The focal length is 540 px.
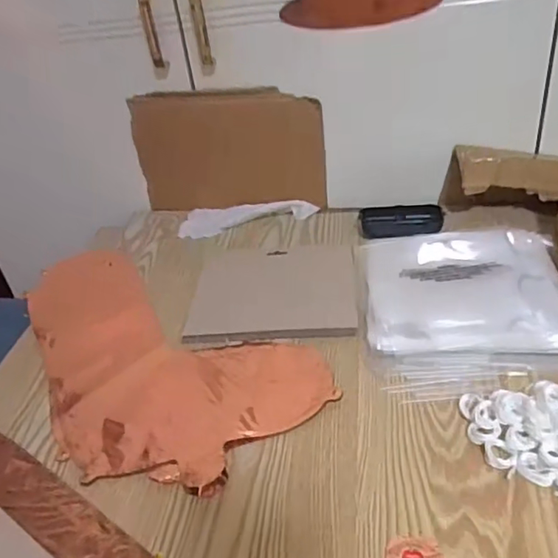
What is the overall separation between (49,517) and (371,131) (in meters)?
0.629

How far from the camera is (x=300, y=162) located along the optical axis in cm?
79.5

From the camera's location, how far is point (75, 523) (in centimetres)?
44.3

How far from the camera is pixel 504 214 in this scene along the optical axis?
75.2cm

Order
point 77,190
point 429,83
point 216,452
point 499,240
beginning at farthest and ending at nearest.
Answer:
point 77,190 > point 429,83 > point 499,240 > point 216,452

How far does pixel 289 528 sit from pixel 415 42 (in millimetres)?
628

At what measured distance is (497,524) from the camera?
39.8 centimetres

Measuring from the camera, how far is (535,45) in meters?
0.682

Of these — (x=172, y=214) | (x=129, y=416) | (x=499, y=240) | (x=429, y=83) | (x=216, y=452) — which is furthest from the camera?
(x=172, y=214)

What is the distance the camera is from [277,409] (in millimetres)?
506

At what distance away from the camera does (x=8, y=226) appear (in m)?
1.028

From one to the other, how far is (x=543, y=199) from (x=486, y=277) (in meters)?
0.180

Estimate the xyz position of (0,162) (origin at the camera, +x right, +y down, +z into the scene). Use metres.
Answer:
(-0.500, -0.210, 0.970)

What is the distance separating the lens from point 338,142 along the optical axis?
0.805 meters

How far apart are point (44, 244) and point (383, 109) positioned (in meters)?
0.701

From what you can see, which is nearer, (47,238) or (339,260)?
(339,260)

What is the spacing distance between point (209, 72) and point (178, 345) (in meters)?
0.391

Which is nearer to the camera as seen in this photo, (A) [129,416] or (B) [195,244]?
(A) [129,416]

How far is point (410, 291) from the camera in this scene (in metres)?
0.618

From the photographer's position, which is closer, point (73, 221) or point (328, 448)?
point (328, 448)

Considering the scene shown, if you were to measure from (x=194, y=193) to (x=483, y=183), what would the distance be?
435 millimetres

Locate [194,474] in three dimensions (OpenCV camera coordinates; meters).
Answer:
(-0.070, 0.163, 0.451)

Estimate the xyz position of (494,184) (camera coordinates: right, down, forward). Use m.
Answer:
(0.287, -0.126, 0.722)
